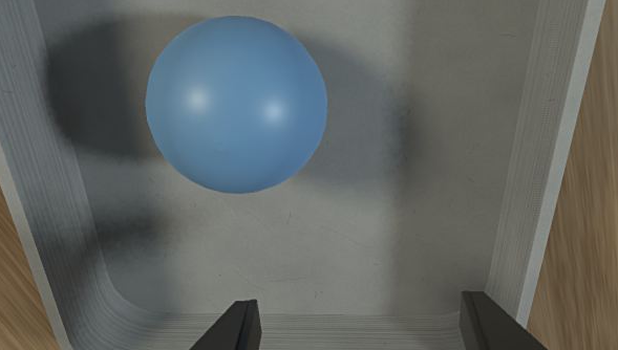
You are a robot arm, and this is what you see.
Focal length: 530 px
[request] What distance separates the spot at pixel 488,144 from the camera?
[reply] 206 mm.
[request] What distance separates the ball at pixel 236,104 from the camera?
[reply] 147 mm.
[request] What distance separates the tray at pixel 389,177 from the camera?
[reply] 217 mm.
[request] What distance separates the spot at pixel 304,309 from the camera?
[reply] 258 mm.
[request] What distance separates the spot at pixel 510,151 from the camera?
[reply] 207 mm.
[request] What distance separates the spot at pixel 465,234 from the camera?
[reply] 229 mm.
